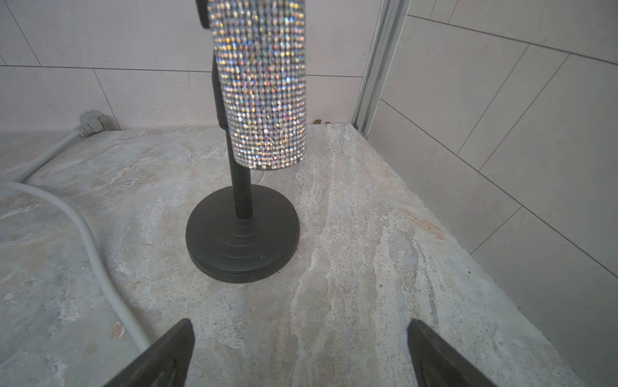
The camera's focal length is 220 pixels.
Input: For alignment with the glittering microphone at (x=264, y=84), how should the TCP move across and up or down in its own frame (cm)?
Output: You'd move 1.5 cm left and 8.9 cm up.
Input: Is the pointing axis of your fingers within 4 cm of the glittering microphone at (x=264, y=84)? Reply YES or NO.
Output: NO.
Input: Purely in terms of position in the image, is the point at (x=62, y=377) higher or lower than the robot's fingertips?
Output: The point at (x=62, y=377) is lower in the image.
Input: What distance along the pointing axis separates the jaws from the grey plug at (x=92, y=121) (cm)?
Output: About 27.9 cm, forward only.
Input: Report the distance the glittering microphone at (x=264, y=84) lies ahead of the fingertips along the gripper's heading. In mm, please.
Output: Estimated 33 mm.
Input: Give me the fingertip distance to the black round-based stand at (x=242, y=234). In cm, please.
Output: I'd put it at 12.4 cm.
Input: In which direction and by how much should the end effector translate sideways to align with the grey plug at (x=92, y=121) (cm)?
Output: 31.7 cm left.
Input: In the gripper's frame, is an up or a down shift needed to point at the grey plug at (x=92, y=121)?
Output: Shift up.
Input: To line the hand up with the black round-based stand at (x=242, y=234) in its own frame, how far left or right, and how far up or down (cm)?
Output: It's 5.6 cm left and 2.8 cm down.
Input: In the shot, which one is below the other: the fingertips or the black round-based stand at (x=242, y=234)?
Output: The fingertips appear below the black round-based stand at (x=242, y=234) in the shot.
